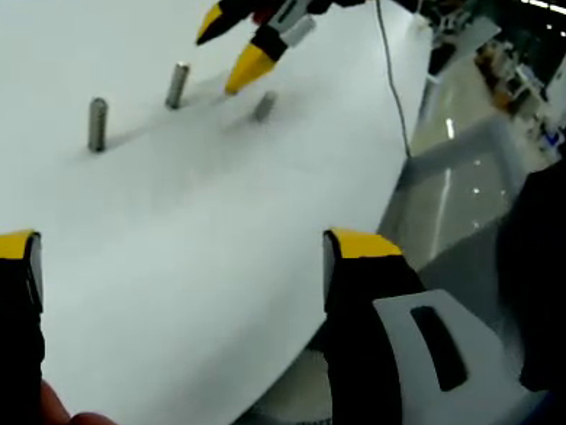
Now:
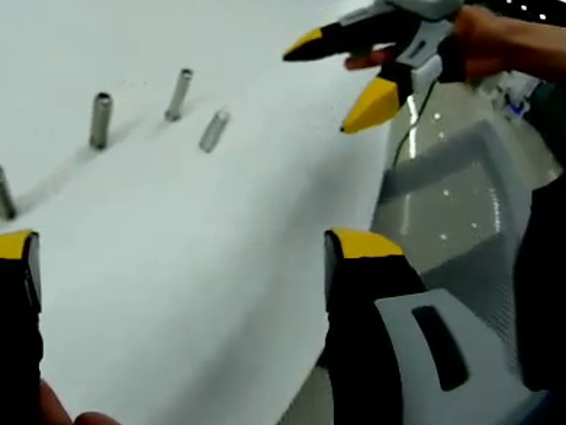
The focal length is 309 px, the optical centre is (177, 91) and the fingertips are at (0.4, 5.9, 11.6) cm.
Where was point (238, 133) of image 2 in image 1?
[282, 111]
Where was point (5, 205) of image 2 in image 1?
[98, 136]
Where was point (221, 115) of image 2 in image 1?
[269, 95]
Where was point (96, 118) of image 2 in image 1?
[174, 84]
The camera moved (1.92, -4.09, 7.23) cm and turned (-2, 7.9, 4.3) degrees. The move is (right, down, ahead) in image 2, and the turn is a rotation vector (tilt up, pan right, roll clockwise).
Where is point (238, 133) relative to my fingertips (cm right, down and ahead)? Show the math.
In image 1: (282, 111)
Lens distortion: small
With the camera's turn undone = (282, 111) rotated by (2, -7.9, -4.3) degrees = (237, 94)
Shift in y = 94 - 133 = -39 px
Pixels from centre = 94 - 91 = 3 px
Depth = (focal length · move down - pixels from centre · move ahead) / shift = (309 · (-4.09) - 3 · 7.23) / (-39) = (-1263.81 - 21.69) / (-39) = -1285.5 / (-39) = 33.0 cm
Right of the camera ≈ 6.6 cm
Down from the camera ≈ 4.6 cm
From the fingertips = (right, down, depth) - fingertips = (6.6, 4.6, 33.0) - (0.4, 5.9, 11.6) = (6.2, -1.3, 21.4) cm
Would closing now pinch that exact spot? no
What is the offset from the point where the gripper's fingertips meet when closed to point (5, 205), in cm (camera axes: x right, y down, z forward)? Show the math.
In image 1: (98, 136)
Lens distortion: too large to triangulate
Estimated depth ≈ 17.7 cm
Right of the camera ≈ -11.8 cm
Down from the camera ≈ 7.8 cm
From the fingertips = (right, down, depth) - fingertips = (-11.8, 7.8, 17.7) - (0.4, 5.9, 11.6) = (-12.2, 1.9, 6.1) cm
Would closing now pinch that exact spot? no
